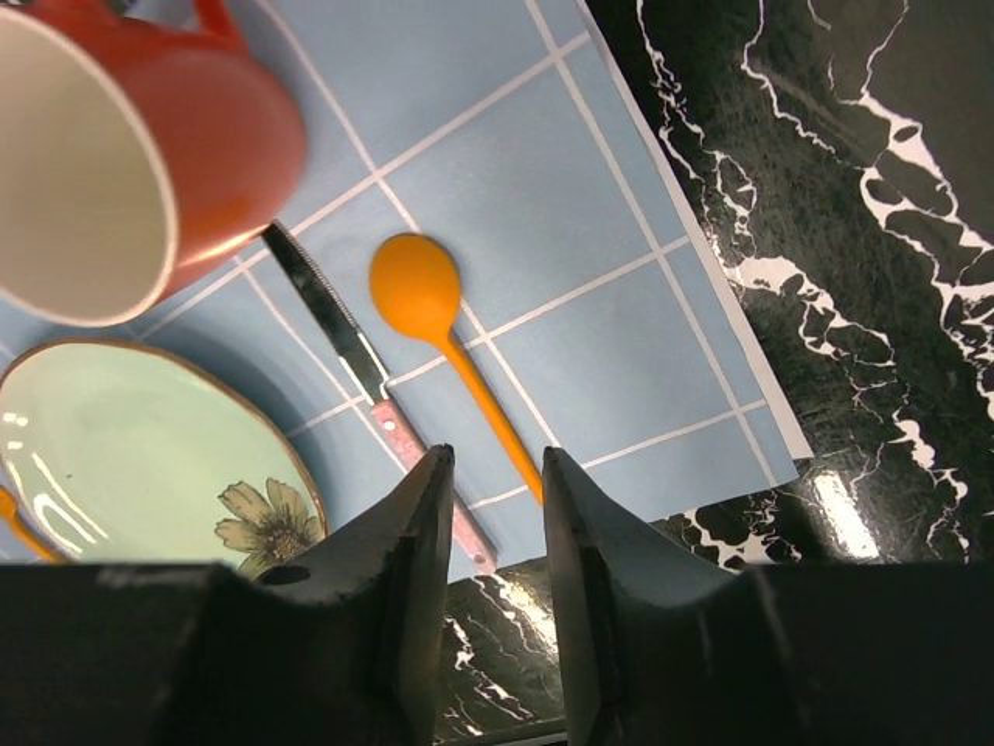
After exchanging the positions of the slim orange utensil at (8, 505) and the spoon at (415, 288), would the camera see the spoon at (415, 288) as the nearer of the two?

no

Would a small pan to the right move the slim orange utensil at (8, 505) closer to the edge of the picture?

yes

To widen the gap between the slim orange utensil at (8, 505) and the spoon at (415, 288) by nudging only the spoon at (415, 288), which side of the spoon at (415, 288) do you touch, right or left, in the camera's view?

left

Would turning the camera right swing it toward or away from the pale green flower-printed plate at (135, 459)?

away from

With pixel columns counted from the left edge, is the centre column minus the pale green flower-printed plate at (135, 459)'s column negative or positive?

positive

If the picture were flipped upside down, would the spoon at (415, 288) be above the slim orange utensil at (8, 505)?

no

